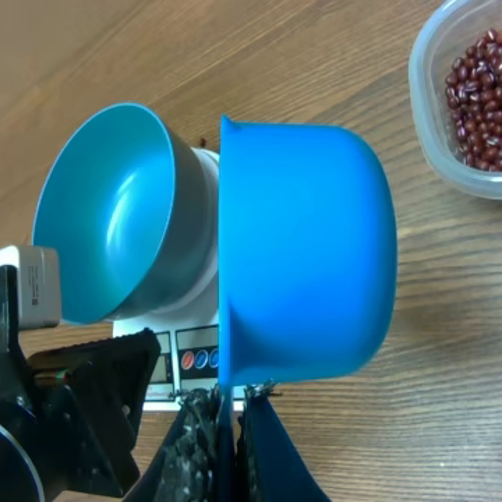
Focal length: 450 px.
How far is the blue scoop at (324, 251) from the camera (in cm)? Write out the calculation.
Physical span ≈ 3.8 cm
Endpoints: (218, 251), (396, 251)
Span in pixels = 396 − 218 = 178 px
Depth = focal length × physical span / span in pixels = 450 × 3.8 / 178 = 9.6 cm
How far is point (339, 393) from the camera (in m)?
0.295
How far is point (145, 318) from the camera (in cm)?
38.7
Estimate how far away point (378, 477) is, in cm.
27.0
